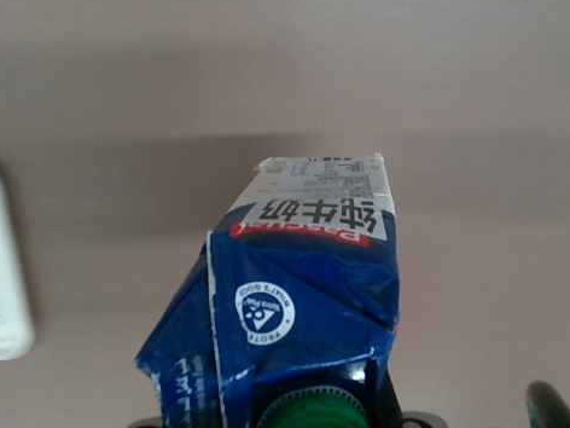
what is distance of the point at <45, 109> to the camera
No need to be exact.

42 centimeters

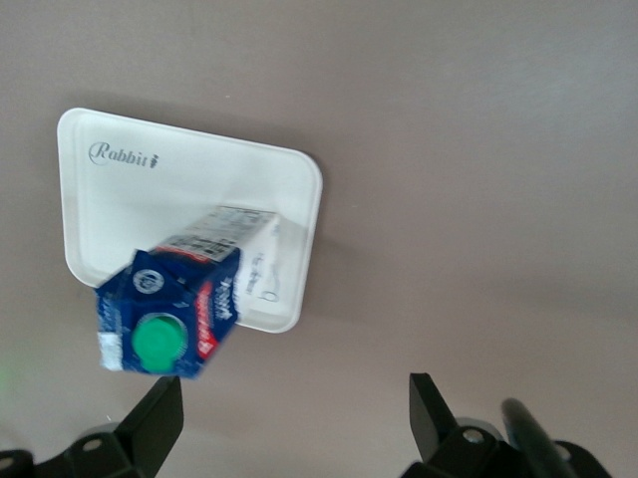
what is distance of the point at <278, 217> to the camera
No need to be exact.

42 centimeters

